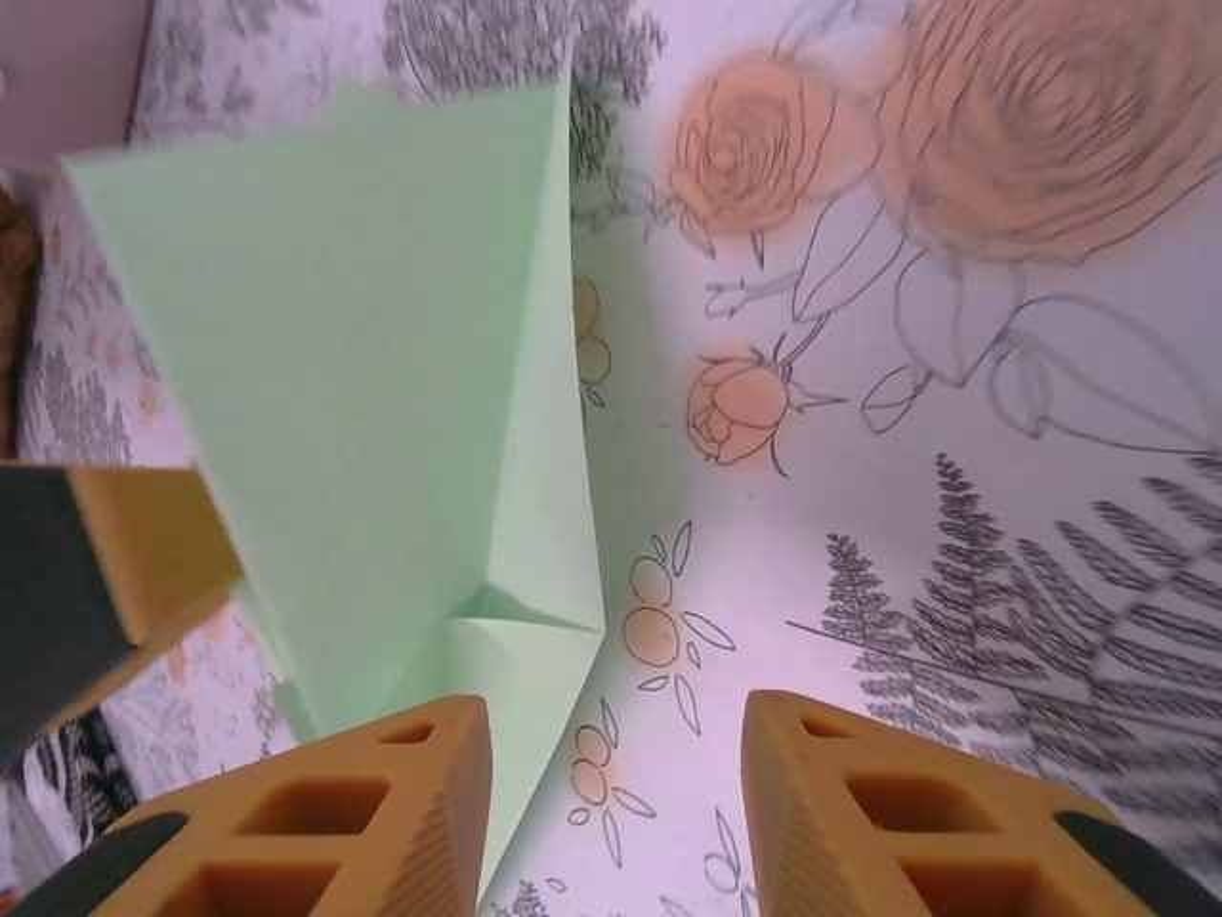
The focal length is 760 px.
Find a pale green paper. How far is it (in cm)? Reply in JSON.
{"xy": [350, 285], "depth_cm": 12.7}
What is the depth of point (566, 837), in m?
0.155
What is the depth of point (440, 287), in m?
0.135
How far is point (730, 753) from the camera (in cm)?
12.6
